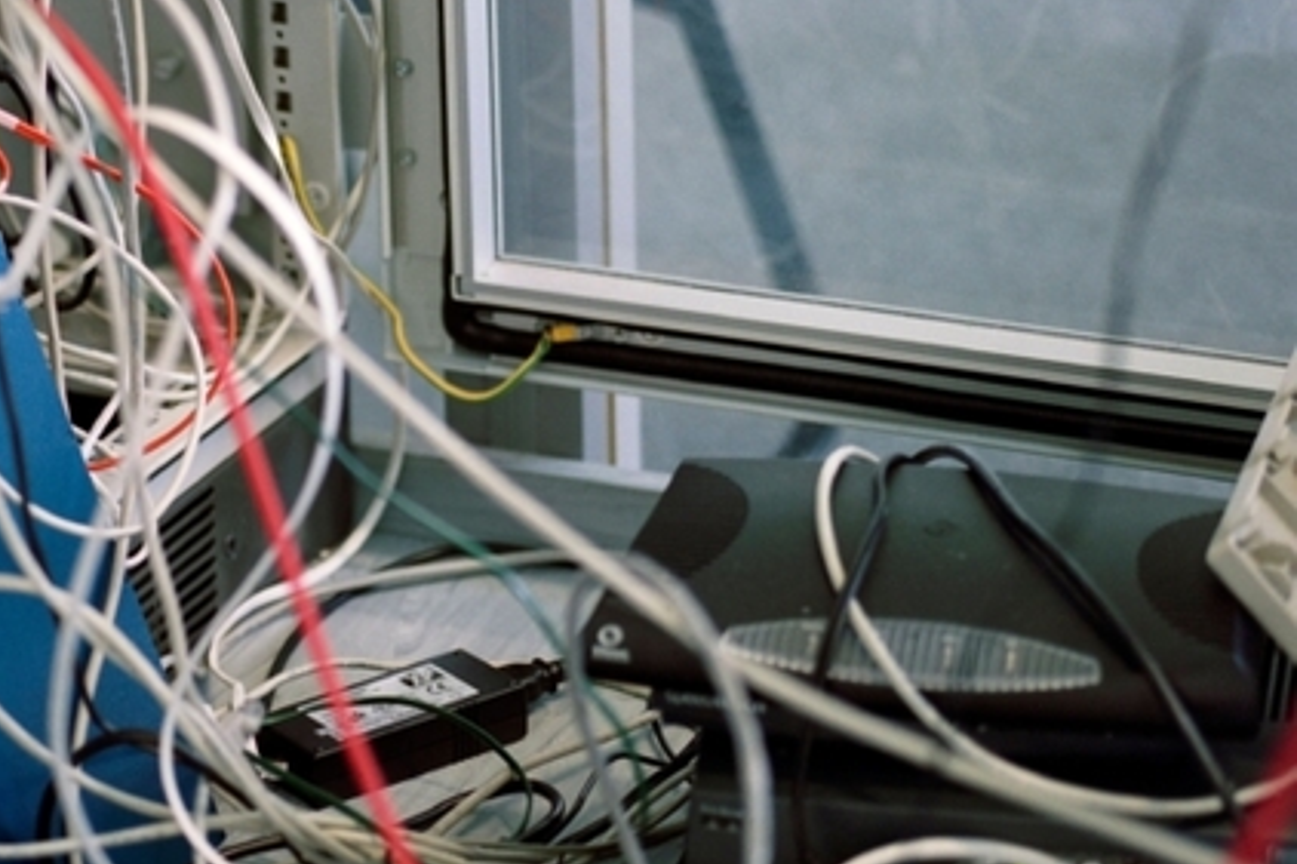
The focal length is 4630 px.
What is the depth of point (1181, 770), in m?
1.609
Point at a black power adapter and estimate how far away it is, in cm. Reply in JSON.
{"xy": [410, 721], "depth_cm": 182.4}
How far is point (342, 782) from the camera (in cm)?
180.1
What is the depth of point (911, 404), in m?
1.934
